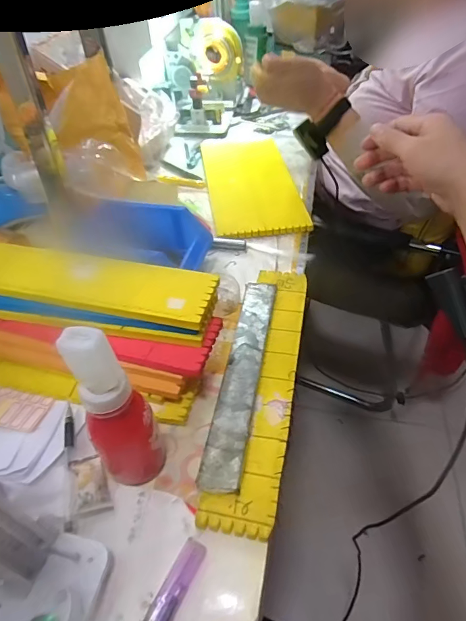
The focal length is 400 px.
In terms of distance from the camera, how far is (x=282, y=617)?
1005mm

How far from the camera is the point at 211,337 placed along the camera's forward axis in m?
0.448

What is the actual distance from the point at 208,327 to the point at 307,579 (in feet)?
3.041

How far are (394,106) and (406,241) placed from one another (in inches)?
10.35

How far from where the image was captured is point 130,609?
326 mm

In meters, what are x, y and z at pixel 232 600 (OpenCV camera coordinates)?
(0.000, 0.237, 0.329)

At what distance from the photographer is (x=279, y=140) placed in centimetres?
95.6

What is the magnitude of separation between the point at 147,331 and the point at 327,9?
5.328 ft

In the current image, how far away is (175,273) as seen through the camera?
46.8cm

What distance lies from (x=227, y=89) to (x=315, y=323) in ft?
2.591

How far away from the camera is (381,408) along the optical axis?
125.8cm

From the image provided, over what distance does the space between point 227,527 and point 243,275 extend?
1.151 feet

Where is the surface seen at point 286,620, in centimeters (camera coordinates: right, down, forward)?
(13.3, 76.8, 99.9)

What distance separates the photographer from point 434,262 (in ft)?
2.761

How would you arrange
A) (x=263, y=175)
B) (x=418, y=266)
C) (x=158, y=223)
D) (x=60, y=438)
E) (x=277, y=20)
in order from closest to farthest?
(x=60, y=438), (x=158, y=223), (x=263, y=175), (x=418, y=266), (x=277, y=20)

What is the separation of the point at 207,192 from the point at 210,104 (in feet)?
1.178

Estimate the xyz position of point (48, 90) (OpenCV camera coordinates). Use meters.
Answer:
(-0.317, -0.380, 0.696)

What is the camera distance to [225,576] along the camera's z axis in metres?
0.341

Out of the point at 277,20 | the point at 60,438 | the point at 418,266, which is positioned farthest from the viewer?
the point at 277,20

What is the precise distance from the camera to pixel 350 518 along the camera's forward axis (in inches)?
42.81

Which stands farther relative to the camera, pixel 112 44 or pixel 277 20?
pixel 277 20

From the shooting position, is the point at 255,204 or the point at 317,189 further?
the point at 317,189

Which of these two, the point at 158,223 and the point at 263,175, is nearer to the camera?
the point at 158,223
